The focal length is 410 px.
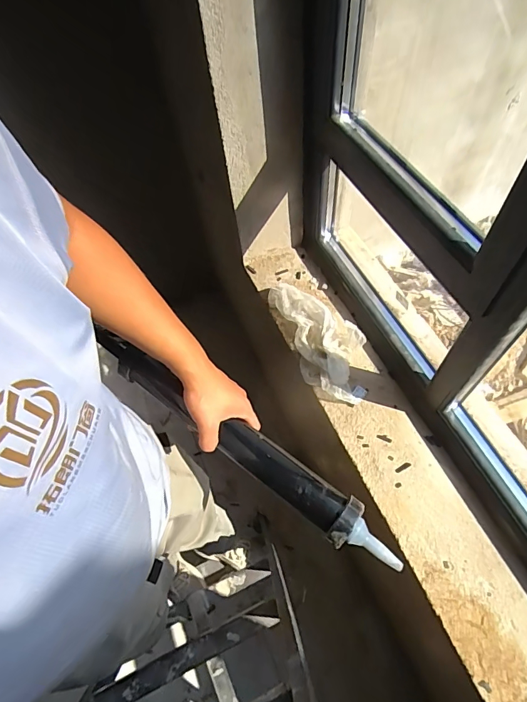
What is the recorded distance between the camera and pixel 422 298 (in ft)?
6.993

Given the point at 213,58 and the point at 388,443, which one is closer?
the point at 213,58

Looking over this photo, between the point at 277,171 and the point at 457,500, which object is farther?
the point at 277,171

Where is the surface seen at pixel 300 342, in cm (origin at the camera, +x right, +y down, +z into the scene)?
(9.8, -2.3, 110.1)

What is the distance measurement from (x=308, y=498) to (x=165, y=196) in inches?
58.46

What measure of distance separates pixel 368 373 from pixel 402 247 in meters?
1.658

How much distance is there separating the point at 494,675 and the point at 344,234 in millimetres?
1133

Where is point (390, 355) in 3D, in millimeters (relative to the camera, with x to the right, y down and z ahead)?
(333, 11, 1073)

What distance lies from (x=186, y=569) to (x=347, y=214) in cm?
121.6

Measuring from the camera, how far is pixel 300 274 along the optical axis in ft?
4.192

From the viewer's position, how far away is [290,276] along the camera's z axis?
1.283 metres

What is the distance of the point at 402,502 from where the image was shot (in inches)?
35.86

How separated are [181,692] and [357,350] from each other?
4.216 ft

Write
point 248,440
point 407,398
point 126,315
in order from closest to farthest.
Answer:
point 126,315, point 248,440, point 407,398

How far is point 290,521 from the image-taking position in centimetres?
157.9

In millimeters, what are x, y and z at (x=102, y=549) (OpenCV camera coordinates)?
(-122, 151, 313)

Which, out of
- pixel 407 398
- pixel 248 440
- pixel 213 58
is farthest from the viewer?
pixel 407 398

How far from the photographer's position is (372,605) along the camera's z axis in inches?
54.07

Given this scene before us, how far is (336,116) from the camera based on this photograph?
2.881 feet

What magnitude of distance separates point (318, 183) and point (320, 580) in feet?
4.402

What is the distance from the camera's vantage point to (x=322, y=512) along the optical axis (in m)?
0.511

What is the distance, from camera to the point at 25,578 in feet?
0.775

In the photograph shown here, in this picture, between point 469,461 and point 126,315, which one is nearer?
point 126,315
